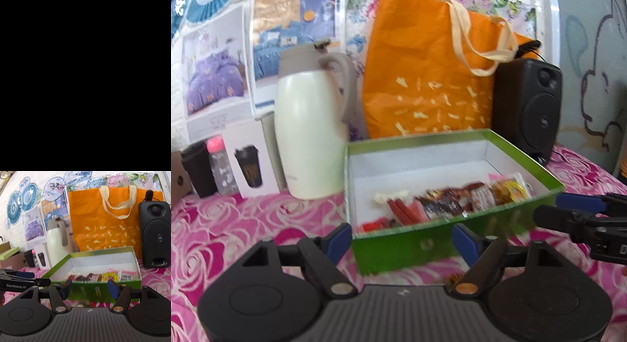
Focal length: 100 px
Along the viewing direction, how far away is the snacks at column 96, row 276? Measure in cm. approx. 25.2 centimetres
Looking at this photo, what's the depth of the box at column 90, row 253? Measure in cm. approx. 40.7 centimetres
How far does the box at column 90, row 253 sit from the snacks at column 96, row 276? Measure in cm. approx. 16.9 centimetres
